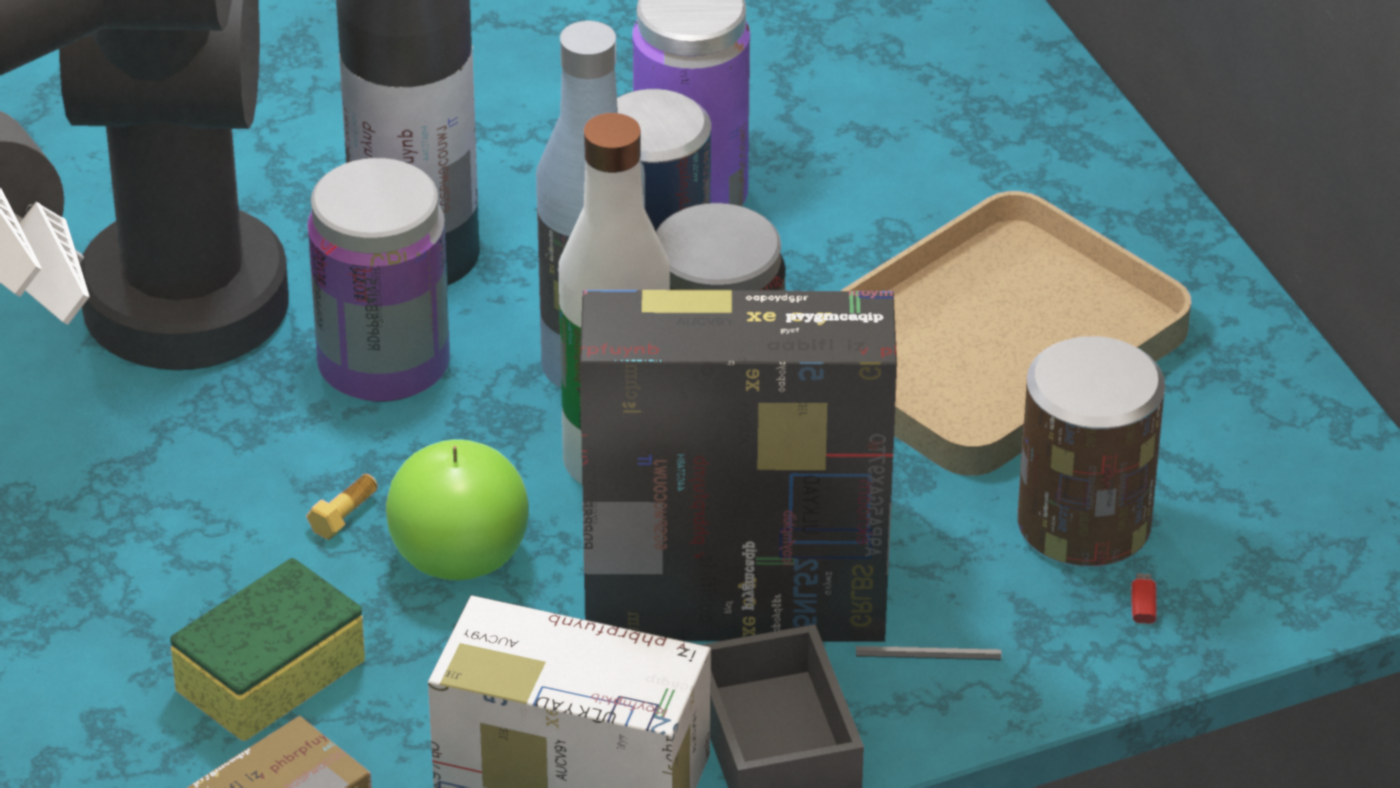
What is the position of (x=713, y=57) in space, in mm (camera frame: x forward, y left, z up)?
(2556, -8, 195)

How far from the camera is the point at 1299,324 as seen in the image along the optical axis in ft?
8.440

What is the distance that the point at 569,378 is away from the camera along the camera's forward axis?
2.423m

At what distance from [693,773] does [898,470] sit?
0.276 m

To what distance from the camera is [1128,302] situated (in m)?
2.582

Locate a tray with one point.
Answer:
[1004, 316]

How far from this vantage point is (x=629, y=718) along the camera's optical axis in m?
2.216

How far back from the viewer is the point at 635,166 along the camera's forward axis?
233.9 centimetres

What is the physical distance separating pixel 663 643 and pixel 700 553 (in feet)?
0.283

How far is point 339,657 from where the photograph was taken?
233.8 centimetres

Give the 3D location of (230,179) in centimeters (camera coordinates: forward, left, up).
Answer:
(250.5, 26.6, 12.2)

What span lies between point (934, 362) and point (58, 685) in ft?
1.778

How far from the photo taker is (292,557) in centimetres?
242.0

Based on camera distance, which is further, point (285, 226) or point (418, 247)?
point (285, 226)

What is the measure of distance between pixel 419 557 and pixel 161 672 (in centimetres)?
15.0

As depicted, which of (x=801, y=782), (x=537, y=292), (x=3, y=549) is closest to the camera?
(x=801, y=782)

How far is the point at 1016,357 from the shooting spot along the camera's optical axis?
254.5 cm

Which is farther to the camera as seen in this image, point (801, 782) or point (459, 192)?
point (459, 192)
